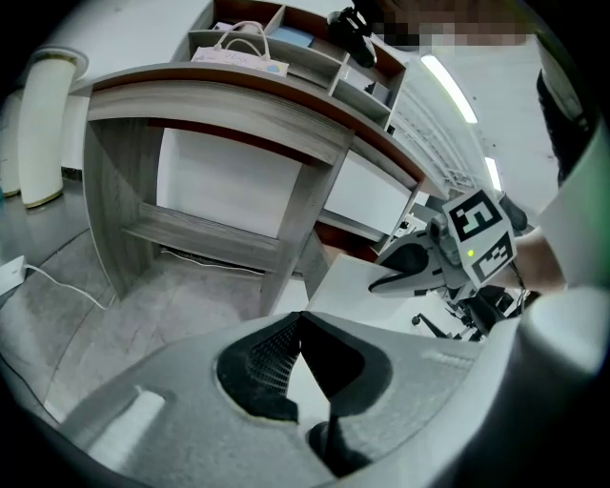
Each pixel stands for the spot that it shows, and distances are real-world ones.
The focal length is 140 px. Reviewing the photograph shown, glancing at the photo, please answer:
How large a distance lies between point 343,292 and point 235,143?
62.7 cm

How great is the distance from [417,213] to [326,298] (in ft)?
8.924

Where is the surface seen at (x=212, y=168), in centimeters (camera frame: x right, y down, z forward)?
(-38.6, -31.3, 50.8)

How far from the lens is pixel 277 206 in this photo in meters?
0.619

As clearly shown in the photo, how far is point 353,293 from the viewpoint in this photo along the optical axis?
200 mm

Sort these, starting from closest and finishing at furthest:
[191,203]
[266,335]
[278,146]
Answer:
[266,335] → [278,146] → [191,203]

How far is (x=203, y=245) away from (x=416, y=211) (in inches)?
113.28

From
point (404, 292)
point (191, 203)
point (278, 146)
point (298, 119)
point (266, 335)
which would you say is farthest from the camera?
point (191, 203)

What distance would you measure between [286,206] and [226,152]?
0.342 meters

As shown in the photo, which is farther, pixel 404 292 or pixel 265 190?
pixel 265 190

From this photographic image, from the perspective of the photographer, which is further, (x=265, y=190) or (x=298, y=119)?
(x=265, y=190)

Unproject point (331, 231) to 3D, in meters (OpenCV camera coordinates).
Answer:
(0.069, -0.027, 0.353)

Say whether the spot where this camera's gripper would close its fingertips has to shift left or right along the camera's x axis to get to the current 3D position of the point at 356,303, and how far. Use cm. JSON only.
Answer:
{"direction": "right", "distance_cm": 7.7}

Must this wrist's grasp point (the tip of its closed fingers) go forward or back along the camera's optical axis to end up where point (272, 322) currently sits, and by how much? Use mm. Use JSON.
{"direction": "back", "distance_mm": 24}

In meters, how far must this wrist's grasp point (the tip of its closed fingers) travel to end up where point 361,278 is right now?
0.108

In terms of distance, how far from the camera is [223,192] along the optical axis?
56.2 centimetres

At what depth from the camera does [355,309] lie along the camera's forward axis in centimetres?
21.6

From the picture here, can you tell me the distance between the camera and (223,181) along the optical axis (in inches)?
21.29

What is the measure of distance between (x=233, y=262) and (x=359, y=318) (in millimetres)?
398

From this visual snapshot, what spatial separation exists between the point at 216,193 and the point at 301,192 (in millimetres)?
408

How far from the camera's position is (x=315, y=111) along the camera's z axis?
189 mm

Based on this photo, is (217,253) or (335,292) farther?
(217,253)

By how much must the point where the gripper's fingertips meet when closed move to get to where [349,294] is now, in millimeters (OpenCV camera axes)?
(60, 26, 91)

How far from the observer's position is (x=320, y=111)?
18.3 centimetres

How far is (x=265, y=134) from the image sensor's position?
7.75 inches

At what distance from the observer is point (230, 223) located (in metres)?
0.633

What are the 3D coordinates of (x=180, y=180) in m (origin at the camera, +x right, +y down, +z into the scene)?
(-0.560, -0.281, 0.507)
